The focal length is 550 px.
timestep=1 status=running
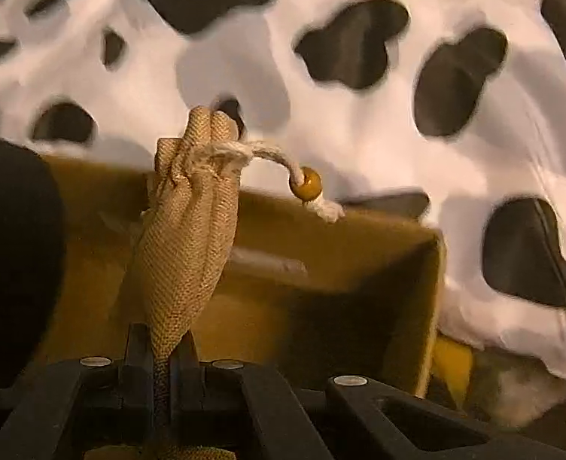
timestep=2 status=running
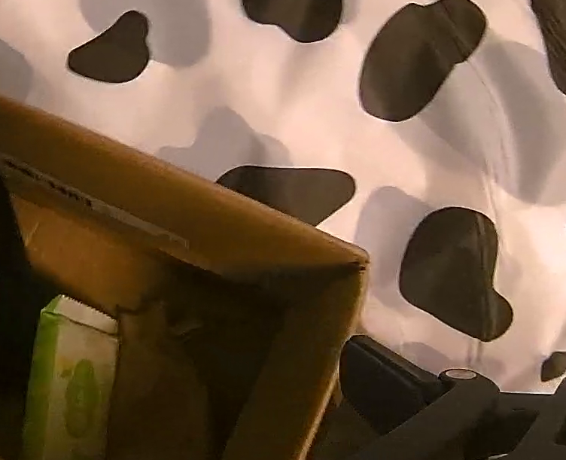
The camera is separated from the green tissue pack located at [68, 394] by 27 cm.
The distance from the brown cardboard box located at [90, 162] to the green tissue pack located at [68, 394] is 13 cm.
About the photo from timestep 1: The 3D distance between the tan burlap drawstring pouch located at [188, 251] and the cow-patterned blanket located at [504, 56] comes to 25 cm.
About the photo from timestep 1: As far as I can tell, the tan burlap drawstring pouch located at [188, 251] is 14 cm from the camera.
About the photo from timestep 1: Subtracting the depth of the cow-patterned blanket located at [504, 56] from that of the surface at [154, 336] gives -17 cm.
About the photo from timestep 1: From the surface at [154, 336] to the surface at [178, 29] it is 26 cm.
